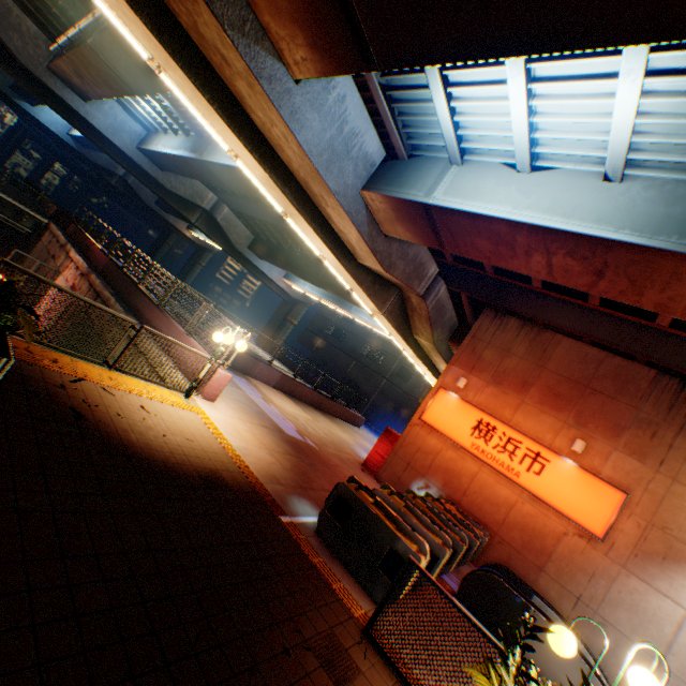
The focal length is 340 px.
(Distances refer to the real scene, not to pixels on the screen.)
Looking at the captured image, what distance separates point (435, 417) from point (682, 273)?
30.5ft

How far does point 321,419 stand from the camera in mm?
19469

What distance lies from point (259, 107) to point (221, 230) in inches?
990

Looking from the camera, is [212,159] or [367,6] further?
[212,159]

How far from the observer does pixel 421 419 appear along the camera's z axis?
14.3 meters

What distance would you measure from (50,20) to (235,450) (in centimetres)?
2521

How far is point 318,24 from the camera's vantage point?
612 centimetres

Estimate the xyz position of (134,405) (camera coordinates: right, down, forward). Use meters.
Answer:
(-4.02, 1.21, 6.62)

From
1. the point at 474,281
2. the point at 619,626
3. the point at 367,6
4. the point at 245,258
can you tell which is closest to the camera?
the point at 367,6

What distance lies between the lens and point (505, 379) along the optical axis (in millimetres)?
13523

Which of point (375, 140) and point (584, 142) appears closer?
point (584, 142)

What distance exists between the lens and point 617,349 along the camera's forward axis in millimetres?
12375

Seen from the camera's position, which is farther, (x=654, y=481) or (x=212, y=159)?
(x=212, y=159)

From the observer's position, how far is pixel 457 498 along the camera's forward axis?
1265 cm

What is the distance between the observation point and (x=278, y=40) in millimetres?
7051

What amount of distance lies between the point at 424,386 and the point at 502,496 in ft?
97.3

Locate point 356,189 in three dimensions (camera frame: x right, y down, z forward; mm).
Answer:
(400, -4593, 10242)

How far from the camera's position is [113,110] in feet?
73.0

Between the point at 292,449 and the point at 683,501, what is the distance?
11.5 meters

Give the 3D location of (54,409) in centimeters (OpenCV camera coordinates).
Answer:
(-415, 96, 493)

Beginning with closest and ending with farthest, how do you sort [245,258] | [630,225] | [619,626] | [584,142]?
[630,225] → [584,142] → [619,626] → [245,258]

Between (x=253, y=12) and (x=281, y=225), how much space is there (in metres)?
19.0

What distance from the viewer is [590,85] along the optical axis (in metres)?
5.78
